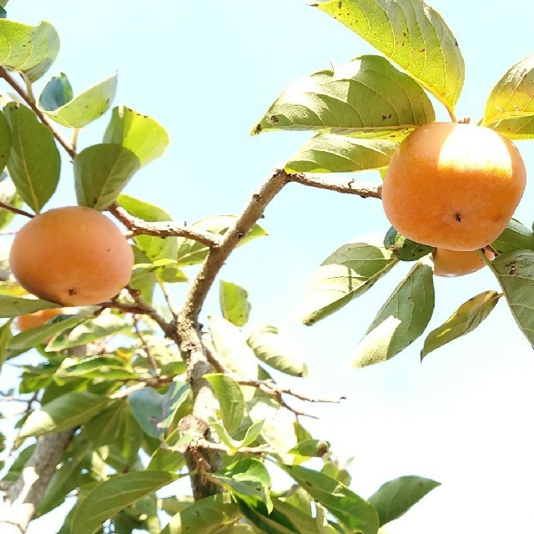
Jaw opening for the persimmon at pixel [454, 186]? 7.5 centimeters
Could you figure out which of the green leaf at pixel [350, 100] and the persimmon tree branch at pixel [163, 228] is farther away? The persimmon tree branch
